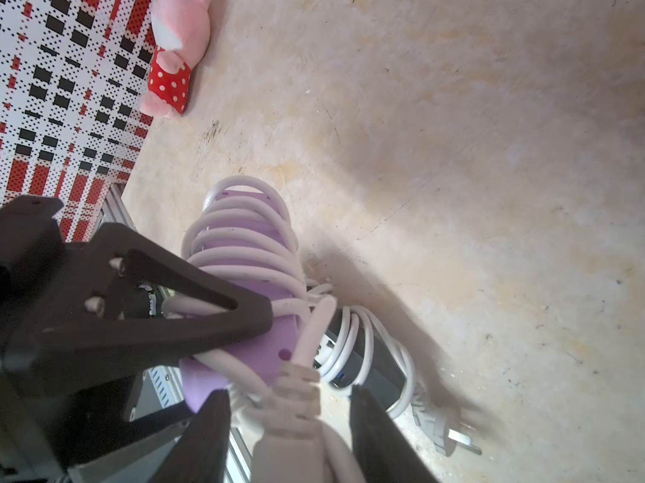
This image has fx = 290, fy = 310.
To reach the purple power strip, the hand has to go left.
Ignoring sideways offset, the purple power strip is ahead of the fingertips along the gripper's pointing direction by 3.0 centimetres.
